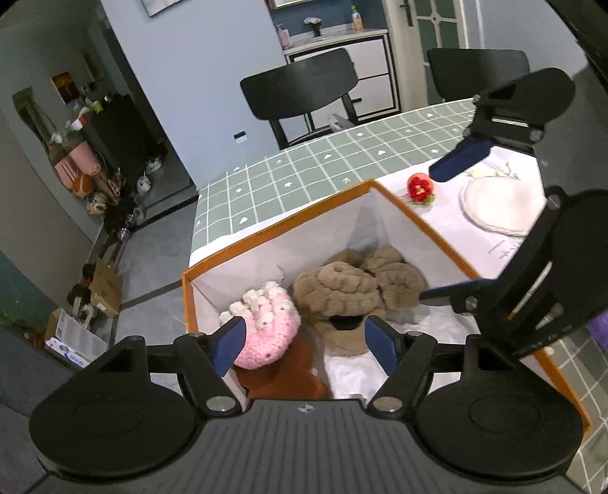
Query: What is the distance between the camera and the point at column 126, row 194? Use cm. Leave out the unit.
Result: 237.5
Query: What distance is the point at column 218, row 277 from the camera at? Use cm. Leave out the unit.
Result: 27.8
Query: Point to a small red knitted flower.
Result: column 420, row 188
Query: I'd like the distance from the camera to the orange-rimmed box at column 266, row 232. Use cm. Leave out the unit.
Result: 26.8
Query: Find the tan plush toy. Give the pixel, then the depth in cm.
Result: column 342, row 289, 26.2 centimeters
